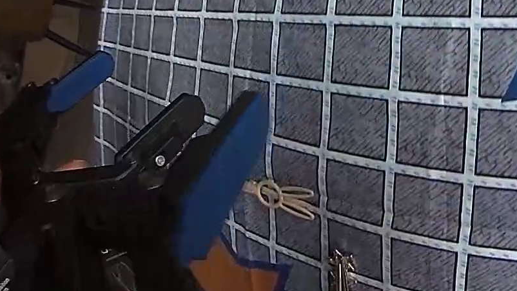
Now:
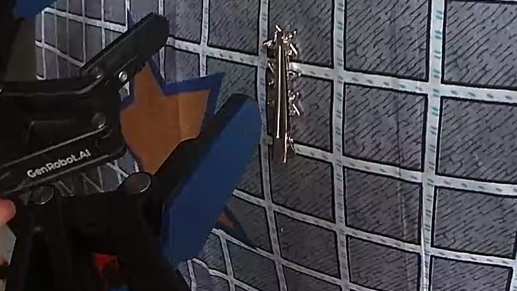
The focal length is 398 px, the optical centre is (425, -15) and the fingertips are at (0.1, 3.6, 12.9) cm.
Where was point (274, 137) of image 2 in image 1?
out of view
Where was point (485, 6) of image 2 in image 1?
[498, 262]
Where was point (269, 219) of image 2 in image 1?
out of view
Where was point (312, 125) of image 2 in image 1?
out of view
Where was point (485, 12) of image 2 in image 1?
[498, 266]
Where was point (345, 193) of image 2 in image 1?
out of view
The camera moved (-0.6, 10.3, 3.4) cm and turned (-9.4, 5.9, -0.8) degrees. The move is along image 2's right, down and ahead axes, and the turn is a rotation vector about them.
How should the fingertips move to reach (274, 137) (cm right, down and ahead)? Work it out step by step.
Same point in image 1: out of view, so can't triangulate
Depth ≈ 16.8 cm
Right of the camera ≈ -7.1 cm
Down from the camera ≈ 7.2 cm
Offset = (right, down, depth) - fingertips = (-7.1, 7.2, 16.8) - (0.1, 3.6, 12.9) = (-7.2, 3.6, 3.9) cm
Between the fingers? no
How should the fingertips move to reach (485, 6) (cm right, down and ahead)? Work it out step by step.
Same point in image 1: (498, 262)
Lens distortion: too large to triangulate
Depth ≈ 15.2 cm
Right of the camera = (x - centre x) * depth / focal length = (485 - 425) * 15.2 / 398 = 2.3 cm
Down from the camera = (y - centre y) * depth / focal length = (6 - (-15)) * 15.2 / 398 = 0.8 cm
Offset = (right, down, depth) - fingertips = (2.3, 0.8, 15.2) - (0.1, 3.6, 12.9) = (2.2, -2.8, 2.3) cm
Between the fingers? no
